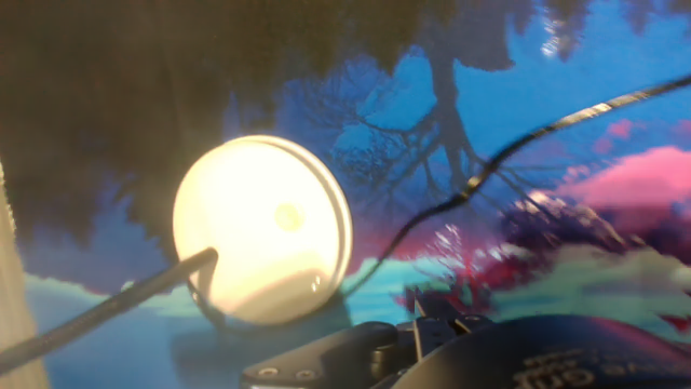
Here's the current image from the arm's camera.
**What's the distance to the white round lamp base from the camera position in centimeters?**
~34.1 centimeters

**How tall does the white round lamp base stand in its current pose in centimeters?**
~3.0 centimeters

